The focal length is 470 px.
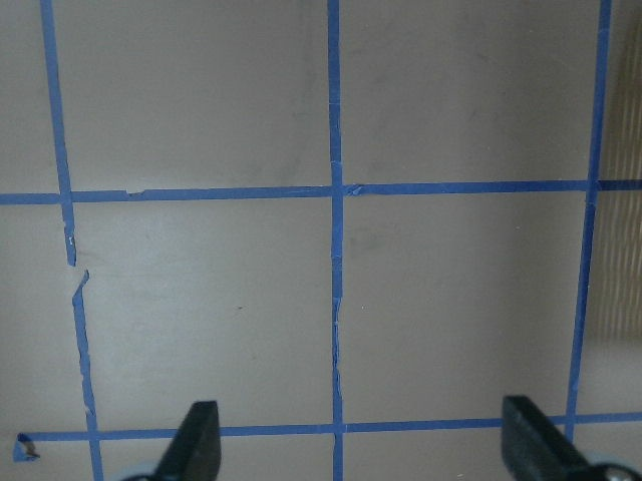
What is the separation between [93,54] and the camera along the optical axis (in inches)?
15.71

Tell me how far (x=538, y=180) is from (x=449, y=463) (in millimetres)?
300

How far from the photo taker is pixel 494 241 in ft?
1.45

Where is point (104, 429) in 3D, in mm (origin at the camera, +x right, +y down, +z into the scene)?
(-219, 190, 467)

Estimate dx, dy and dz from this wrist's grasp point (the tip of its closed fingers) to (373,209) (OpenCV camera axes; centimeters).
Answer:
(3.5, -8.6, 27.2)

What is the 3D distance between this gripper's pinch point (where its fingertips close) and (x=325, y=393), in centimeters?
32.0

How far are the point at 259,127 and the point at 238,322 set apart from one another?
0.18m

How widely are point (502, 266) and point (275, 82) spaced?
0.27 meters

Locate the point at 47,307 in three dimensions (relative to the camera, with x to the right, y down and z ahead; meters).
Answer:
(-0.261, 0.063, 0.441)

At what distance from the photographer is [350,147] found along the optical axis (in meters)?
0.42

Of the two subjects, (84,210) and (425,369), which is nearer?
(84,210)

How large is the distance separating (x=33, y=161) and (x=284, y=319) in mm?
267

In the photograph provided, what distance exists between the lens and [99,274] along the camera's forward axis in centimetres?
43.6

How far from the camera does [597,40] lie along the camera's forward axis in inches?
16.08

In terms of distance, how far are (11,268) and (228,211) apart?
210 millimetres

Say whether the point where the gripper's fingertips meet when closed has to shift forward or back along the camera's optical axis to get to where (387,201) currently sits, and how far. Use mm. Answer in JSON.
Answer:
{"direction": "forward", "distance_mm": 271}

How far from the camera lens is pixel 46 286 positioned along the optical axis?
1.434 ft

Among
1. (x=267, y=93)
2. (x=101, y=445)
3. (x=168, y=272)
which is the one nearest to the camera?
(x=267, y=93)

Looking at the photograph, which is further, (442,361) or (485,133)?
(442,361)

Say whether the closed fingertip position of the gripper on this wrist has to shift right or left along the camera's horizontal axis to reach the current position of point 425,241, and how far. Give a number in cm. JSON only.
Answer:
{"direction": "right", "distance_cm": 8.5}

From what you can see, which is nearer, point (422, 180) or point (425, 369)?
point (422, 180)

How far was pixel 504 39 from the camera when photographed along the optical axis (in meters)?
0.41

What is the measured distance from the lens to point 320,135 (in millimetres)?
418

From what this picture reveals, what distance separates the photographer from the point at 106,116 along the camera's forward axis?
1.342 ft

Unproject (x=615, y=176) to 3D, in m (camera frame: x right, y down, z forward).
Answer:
(0.272, -0.059, 0.432)

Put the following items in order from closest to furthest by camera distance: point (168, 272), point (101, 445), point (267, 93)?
point (267, 93) < point (168, 272) < point (101, 445)

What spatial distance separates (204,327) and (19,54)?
28.8 cm
